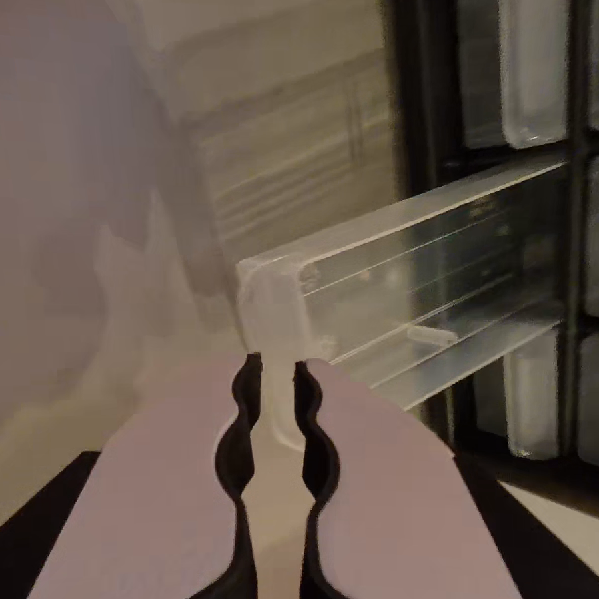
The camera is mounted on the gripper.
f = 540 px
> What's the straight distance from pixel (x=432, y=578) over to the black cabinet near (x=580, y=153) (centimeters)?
around 15.8 centimeters
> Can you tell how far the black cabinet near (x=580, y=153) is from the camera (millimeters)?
around 185 millimeters
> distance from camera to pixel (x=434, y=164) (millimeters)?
around 215 millimeters
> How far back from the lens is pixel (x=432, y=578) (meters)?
around 0.067 meters
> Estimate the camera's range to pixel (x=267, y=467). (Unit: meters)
around 0.200 meters
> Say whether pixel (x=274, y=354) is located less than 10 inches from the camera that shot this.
yes
